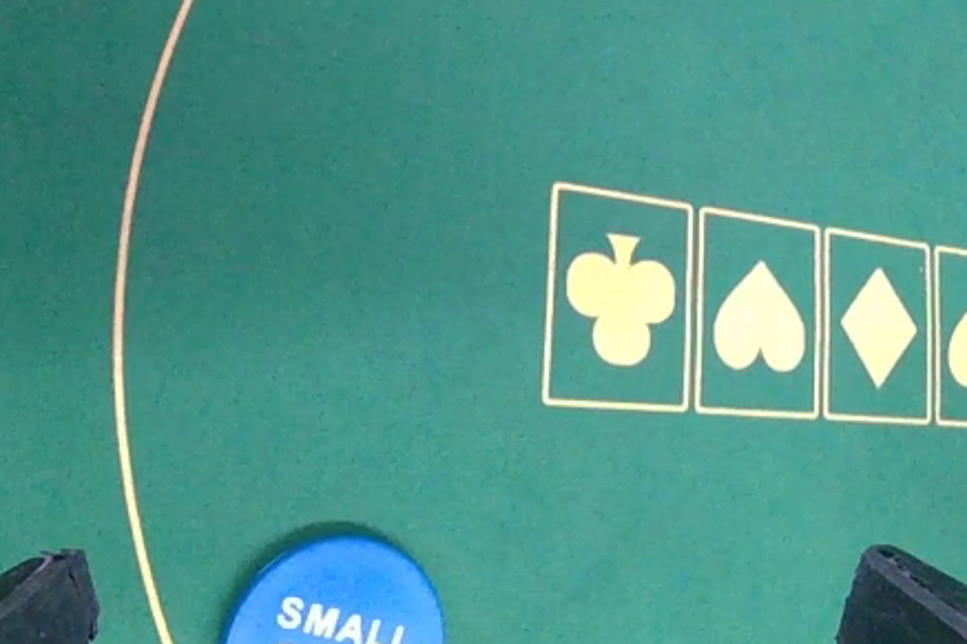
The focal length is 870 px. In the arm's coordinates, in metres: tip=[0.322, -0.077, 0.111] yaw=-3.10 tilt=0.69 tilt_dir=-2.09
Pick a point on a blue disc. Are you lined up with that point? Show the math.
Blue disc: at (335, 640)
Spot straight below the gripper: (277, 510)
Offset right in the picture ≈ 0.012 m
Offset up in the picture ≈ -0.028 m
Picture right, in the arm's axes = (cos(yaw), sin(yaw)) = (cos(-3.10), sin(-3.10)) = (-0.999, -0.042)
Picture up, in the arm's axes = (-sin(yaw), cos(yaw)) = (0.042, -0.999)
Move = offset right × picture right + offset up × picture up = 0.012 × (-0.999, -0.042) + (-0.028) × (0.042, -0.999) = (-0.013, 0.027) m
Goal = tip + move = (0.322, -0.077) + (-0.013, 0.027) = (0.309, -0.050) m
Distance to move = √((-0.013)² + 0.027²) = 0.030 m
Lined up (within 0.02 m)? 0.030 ≥ 0.02, so no
